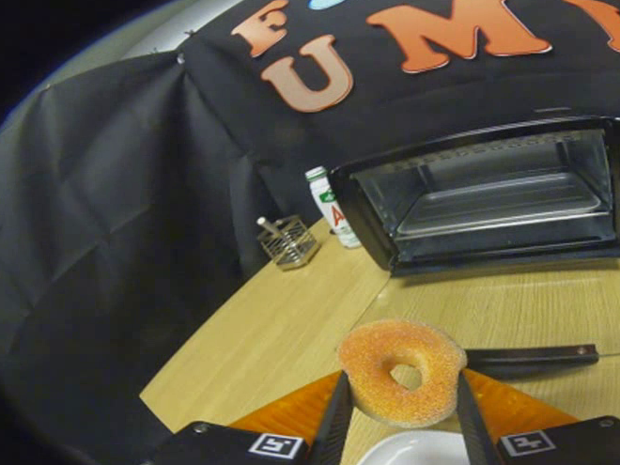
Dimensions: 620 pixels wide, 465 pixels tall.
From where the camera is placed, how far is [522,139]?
0.695ft

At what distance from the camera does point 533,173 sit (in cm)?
35.3

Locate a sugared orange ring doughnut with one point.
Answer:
(402, 371)

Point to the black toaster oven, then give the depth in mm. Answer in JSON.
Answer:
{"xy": [508, 193], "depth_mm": 335}

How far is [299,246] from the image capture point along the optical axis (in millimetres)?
625

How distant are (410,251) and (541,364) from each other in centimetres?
23.4

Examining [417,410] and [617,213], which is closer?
[417,410]

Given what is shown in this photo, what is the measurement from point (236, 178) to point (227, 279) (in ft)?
1.194

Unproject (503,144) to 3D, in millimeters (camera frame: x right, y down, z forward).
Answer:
(162, -97, 222)

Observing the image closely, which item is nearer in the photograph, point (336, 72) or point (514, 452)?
point (514, 452)

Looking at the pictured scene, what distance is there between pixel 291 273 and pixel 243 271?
0.435 meters

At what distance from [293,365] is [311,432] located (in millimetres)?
288

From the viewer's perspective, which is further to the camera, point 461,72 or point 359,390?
point 461,72

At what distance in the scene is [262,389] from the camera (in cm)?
34.4

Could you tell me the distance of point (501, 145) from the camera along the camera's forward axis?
0.224m

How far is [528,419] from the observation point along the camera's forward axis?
0.203ft

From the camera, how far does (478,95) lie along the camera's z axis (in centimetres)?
53.1

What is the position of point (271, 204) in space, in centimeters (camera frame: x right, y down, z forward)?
(-13.3, -10.8, 102.0)

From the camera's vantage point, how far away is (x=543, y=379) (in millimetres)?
153
